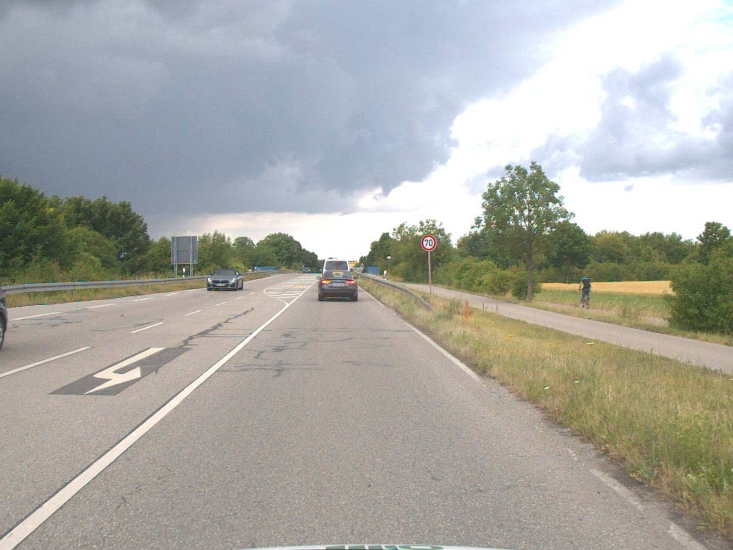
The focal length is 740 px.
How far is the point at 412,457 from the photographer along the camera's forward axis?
19.9 ft

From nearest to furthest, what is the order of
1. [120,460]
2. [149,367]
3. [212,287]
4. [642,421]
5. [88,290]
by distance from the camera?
1. [120,460]
2. [642,421]
3. [149,367]
4. [88,290]
5. [212,287]

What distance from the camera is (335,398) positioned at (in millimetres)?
8764

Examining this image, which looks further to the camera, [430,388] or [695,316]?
[695,316]

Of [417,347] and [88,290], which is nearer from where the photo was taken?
[417,347]

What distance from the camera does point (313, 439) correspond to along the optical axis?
21.7ft

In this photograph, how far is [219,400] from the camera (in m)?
8.46

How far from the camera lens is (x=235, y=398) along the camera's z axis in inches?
343

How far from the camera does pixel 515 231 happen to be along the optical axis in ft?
122

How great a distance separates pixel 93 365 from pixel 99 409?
3571 mm

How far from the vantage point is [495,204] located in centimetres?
3697

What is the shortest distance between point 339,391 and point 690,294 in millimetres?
13528

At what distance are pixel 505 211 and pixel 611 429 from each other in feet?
103

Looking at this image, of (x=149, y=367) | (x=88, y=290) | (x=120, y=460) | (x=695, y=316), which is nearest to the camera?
(x=120, y=460)

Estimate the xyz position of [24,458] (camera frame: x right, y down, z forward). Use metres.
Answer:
(-2.74, 1.40, 5.86)

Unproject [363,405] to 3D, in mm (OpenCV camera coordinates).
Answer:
(-42, 1399, 8354)

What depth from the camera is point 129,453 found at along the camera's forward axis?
603 cm

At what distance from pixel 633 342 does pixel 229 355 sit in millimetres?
8816

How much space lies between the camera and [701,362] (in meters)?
12.5

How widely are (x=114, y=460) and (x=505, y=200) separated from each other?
3179 cm

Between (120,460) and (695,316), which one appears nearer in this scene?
(120,460)

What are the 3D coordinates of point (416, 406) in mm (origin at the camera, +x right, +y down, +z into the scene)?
(564, 1402, 8328)

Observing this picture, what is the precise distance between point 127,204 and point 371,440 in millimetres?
69600
